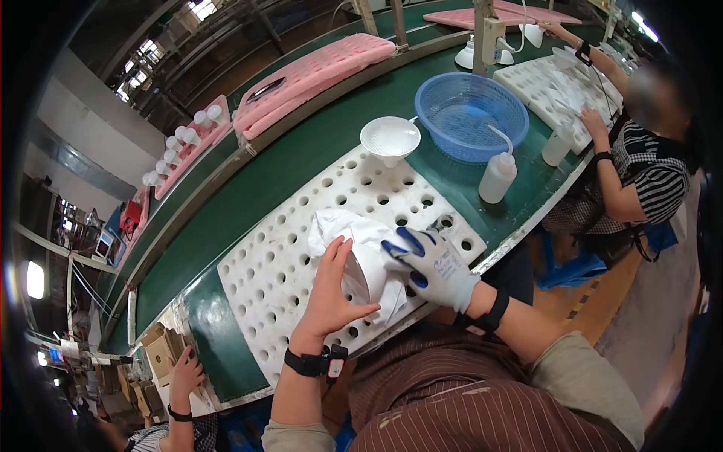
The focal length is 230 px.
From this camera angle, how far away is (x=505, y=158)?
344mm

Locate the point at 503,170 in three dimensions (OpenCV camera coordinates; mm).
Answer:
(264, -117, 365)

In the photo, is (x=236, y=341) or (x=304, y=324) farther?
(x=236, y=341)

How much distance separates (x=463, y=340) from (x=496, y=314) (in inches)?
5.72

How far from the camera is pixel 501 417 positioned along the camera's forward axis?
0.481 ft

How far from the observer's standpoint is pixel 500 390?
0.192 meters

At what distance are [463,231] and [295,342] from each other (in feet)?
1.184

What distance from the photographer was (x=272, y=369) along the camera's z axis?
41.6 centimetres

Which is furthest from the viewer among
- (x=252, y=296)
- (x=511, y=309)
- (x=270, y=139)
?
(x=270, y=139)

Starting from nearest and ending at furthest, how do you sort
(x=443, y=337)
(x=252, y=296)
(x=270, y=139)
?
(x=443, y=337) < (x=252, y=296) < (x=270, y=139)

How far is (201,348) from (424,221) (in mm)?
720

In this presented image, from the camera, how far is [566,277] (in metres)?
0.800

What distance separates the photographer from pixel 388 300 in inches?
15.33

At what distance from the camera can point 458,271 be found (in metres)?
0.340

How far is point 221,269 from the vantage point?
52.8cm

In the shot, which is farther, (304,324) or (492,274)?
(492,274)

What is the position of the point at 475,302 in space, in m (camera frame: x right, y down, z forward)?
(0.172, 0.106, 0.312)

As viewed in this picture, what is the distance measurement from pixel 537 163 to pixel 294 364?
69.9cm

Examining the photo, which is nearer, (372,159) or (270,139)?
(372,159)

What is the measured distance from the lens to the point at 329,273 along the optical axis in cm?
34.5

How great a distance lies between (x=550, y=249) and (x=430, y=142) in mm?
842

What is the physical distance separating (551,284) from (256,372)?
129.1 centimetres

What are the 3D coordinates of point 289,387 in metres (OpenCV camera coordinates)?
(-0.112, 0.237, 0.287)
